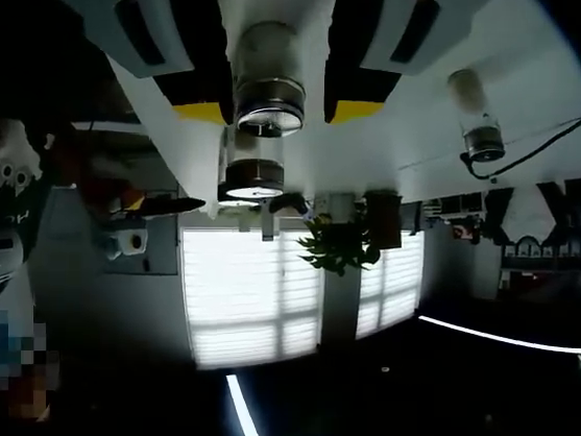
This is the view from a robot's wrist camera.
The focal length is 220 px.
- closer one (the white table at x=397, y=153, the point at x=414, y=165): The white table at x=397, y=153
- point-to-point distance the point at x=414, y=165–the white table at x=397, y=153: 0.11 metres
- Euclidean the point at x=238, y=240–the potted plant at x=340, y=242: 1.71 metres
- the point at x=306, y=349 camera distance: 2.73 metres
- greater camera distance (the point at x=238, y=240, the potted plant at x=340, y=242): The point at x=238, y=240
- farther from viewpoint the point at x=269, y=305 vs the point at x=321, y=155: The point at x=269, y=305
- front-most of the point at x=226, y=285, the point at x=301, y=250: The point at x=226, y=285
